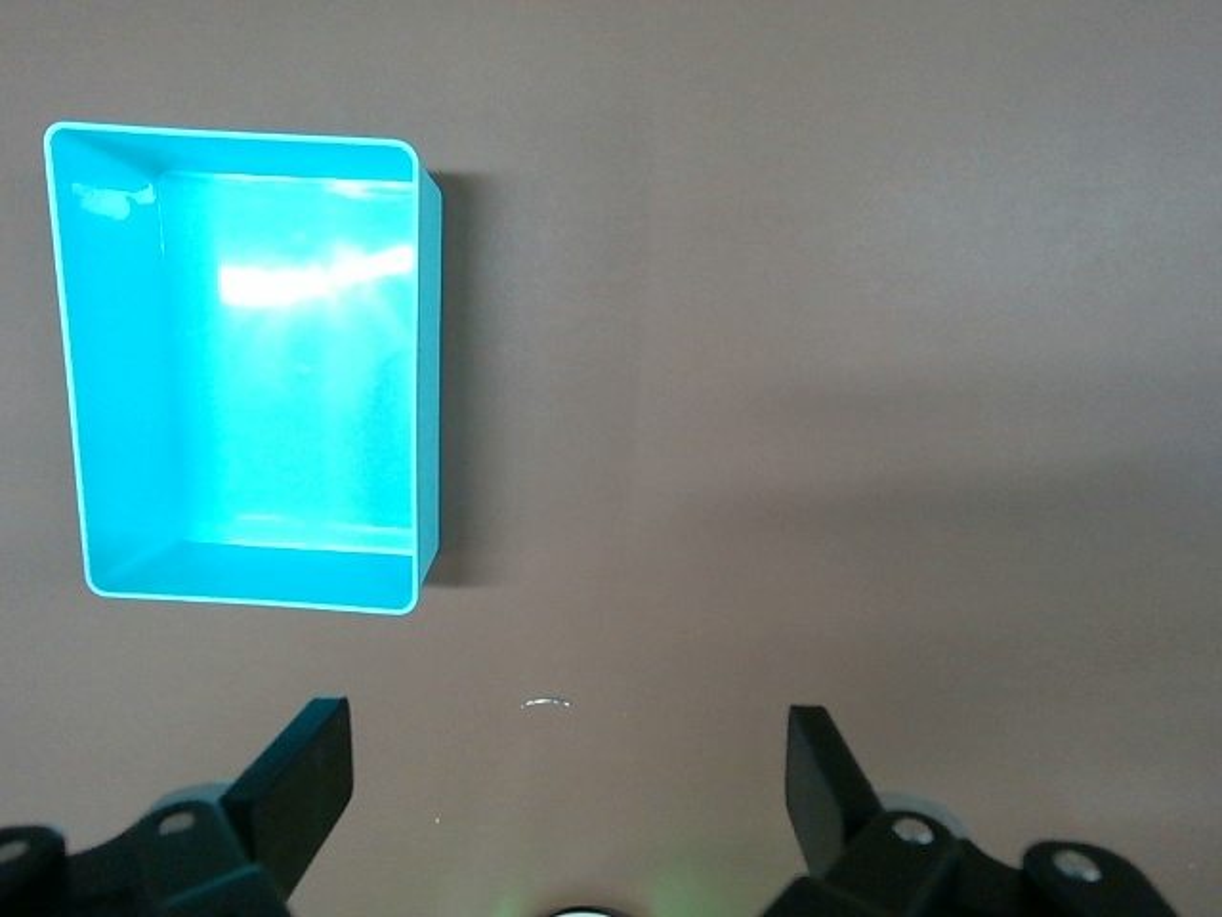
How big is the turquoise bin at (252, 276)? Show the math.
Real span ≈ 32.3 cm
Edges: (239, 603), (243, 133)
Apparent span = sqrt((243 - 239)^2 + (603 - 133)^2) = 470 px
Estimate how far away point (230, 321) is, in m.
0.59
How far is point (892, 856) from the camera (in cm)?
9.9
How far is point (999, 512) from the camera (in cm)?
61.7
